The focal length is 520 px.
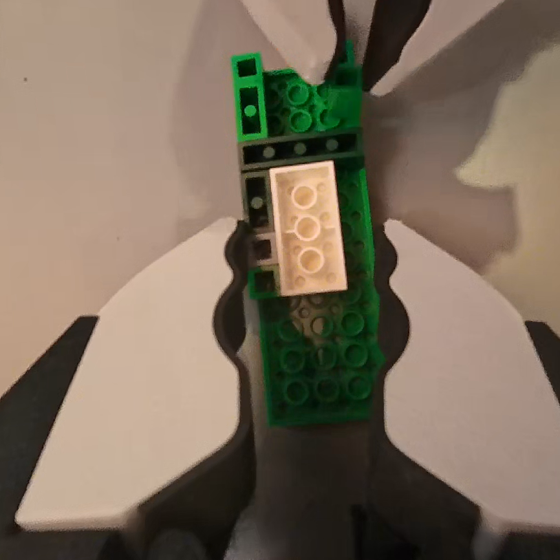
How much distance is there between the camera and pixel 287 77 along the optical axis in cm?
14.3

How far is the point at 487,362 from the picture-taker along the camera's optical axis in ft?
0.275

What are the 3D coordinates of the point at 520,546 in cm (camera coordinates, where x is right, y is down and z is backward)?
(2.8, 3.1, -6.0)

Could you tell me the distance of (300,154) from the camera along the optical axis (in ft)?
0.433

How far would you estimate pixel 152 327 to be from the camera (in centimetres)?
9.3

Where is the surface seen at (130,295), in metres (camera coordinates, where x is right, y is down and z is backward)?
(-0.028, 0.003, -0.101)

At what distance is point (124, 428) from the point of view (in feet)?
0.247

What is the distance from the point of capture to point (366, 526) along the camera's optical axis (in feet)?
0.433

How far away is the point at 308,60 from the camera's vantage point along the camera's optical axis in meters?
0.104

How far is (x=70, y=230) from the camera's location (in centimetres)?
16.1

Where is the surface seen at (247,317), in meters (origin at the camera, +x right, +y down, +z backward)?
(-0.009, 0.010, -0.147)

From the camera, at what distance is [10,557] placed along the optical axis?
0.201ft
